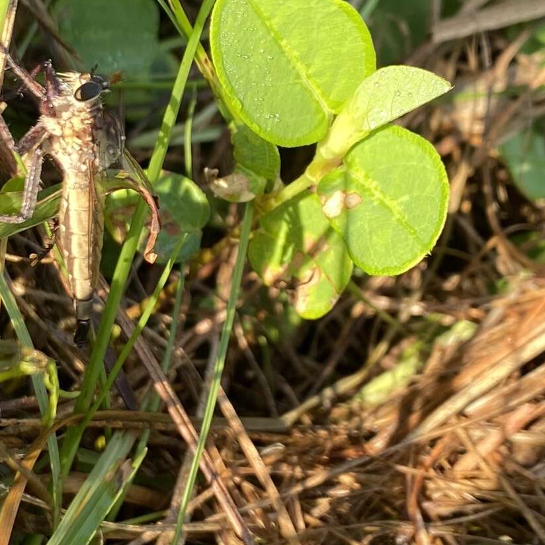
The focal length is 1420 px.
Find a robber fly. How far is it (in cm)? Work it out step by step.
Location: (79, 170)
Edges: (65, 73), (84, 338)
Apparent size = sqrt((84 - 65)^2 + (338 - 73)^2) = 266 px
True size: about 2.1 cm
Depth = focal length * true size / apparent size = 1420 * 2.1 / 266 = 11.2 cm
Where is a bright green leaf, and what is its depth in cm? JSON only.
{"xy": [288, 52], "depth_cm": 11.6}
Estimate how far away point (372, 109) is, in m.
0.11
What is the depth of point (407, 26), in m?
0.16
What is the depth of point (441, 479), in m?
0.14
